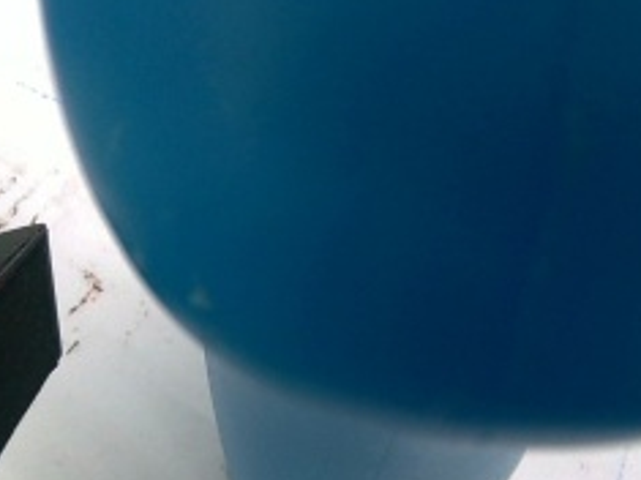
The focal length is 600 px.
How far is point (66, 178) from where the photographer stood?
0.687ft

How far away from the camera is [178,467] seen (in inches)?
6.22

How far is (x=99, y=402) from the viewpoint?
0.17 meters

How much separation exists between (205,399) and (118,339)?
0.03m

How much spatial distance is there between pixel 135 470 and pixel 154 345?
35 millimetres

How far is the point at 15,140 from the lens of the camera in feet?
0.72

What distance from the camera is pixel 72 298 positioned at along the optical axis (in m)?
0.18

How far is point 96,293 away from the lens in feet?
0.61

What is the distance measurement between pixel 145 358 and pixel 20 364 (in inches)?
3.79

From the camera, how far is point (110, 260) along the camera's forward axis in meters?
0.19

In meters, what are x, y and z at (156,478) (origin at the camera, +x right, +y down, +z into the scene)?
(-0.043, 0.063, 0.156)

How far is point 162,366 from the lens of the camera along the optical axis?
0.567ft

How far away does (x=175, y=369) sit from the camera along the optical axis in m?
0.17

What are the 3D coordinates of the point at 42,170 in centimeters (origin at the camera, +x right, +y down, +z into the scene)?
(-10.3, -2.6, 21.1)

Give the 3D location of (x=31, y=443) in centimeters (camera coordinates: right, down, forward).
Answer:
(-7.9, 5.6, 15.9)
